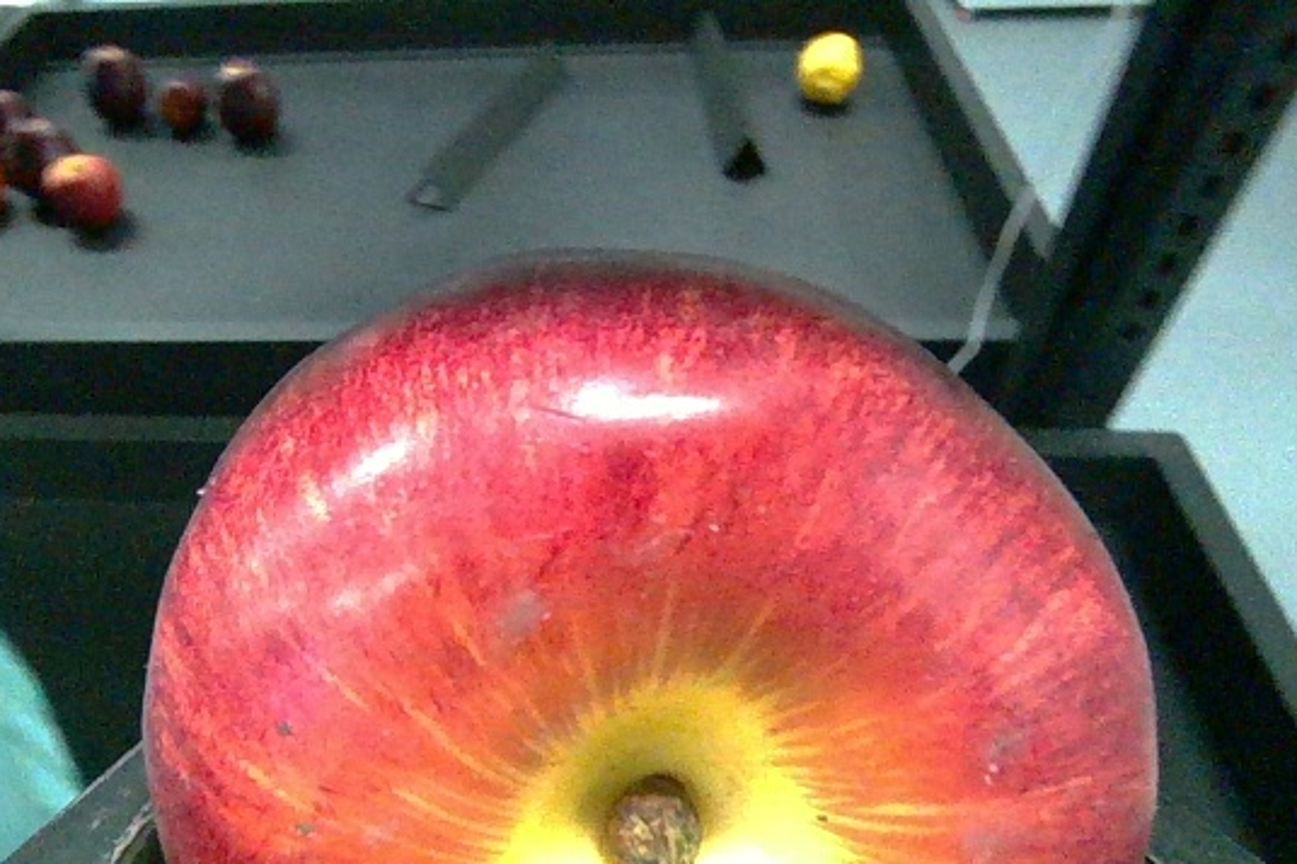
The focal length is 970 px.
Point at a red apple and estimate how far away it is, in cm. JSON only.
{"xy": [652, 681], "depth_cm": 6.0}
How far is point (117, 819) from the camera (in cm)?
7.1
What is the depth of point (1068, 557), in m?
0.062
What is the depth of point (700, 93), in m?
1.134
